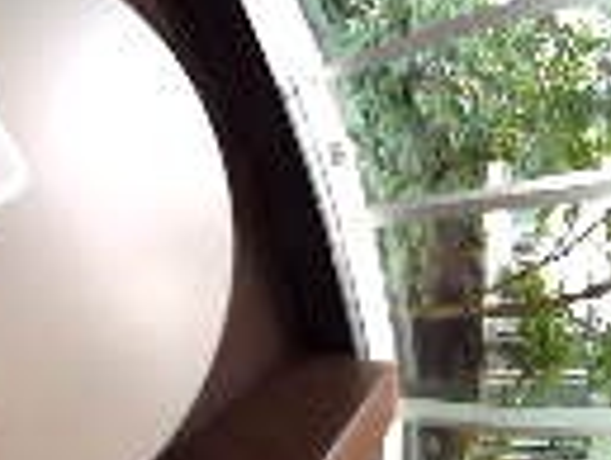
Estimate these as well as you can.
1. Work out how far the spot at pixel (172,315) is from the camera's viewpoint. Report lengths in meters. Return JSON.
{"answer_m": 0.531}
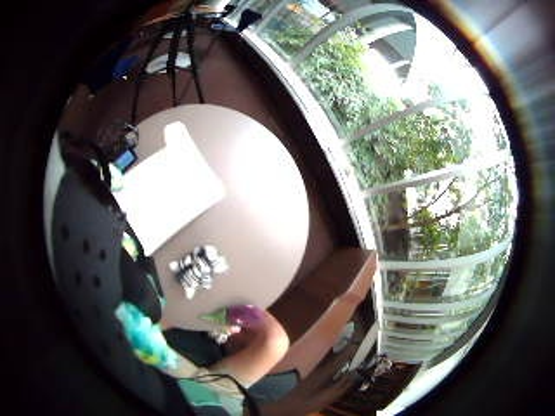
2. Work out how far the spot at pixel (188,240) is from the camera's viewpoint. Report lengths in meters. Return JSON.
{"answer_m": 0.338}
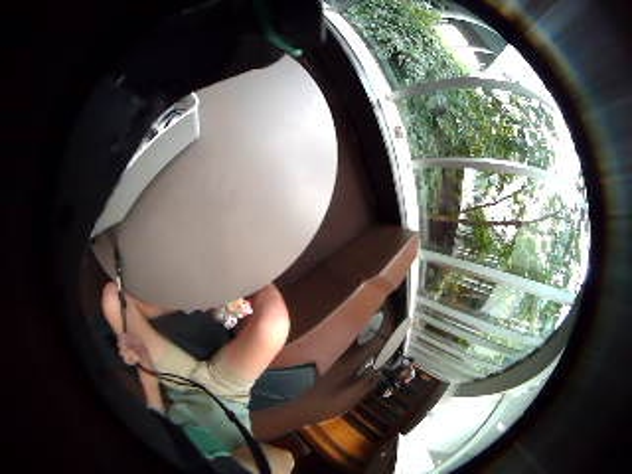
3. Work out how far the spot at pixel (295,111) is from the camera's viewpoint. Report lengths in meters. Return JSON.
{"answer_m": 0.388}
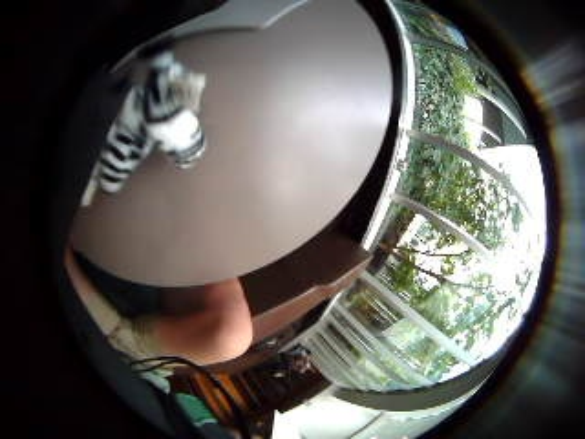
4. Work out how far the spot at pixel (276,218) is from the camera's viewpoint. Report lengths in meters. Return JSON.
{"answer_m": 0.251}
